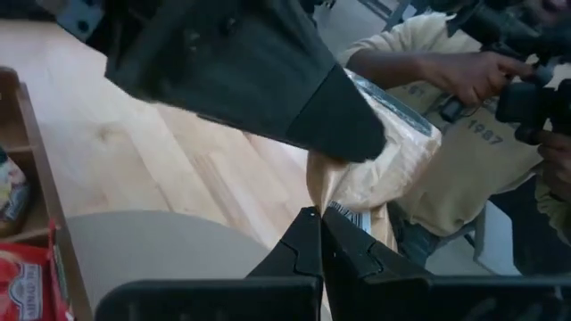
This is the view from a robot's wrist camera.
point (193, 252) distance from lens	273 mm
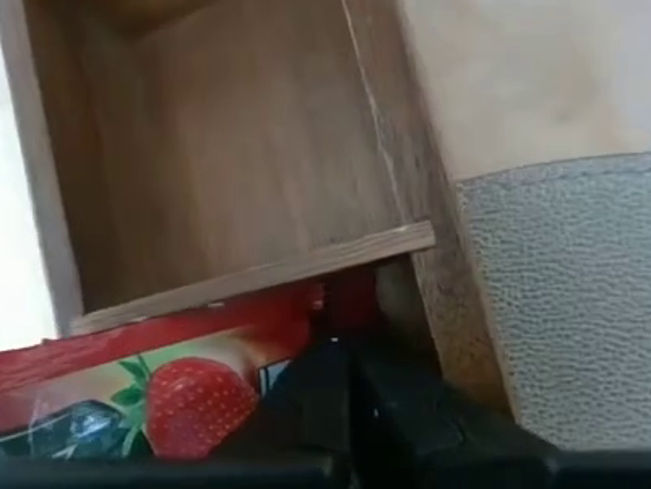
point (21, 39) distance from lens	116 mm
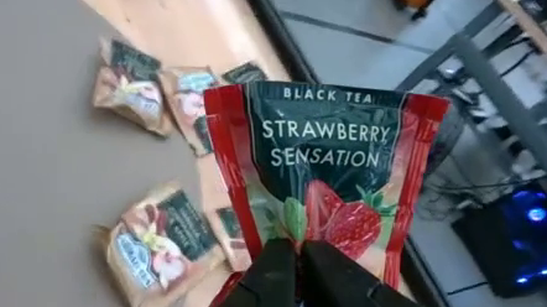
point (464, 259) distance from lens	2080 mm
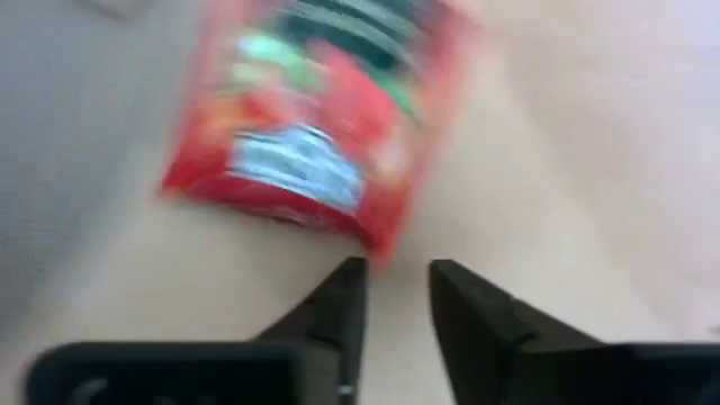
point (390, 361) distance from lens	108 mm
